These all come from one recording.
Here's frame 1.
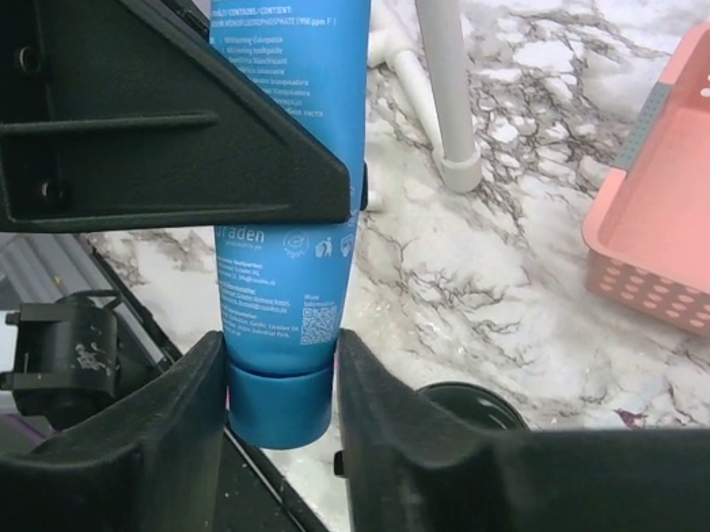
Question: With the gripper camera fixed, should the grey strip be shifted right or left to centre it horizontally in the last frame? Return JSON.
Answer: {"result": "left"}

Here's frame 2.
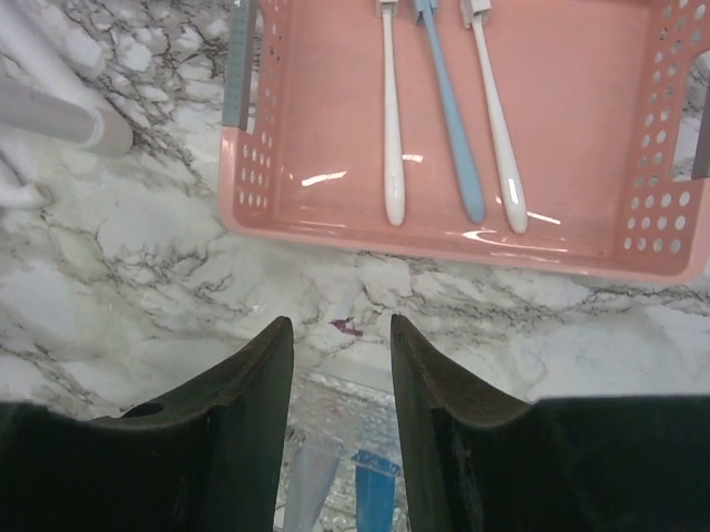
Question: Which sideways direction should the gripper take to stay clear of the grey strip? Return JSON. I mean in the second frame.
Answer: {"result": "right"}

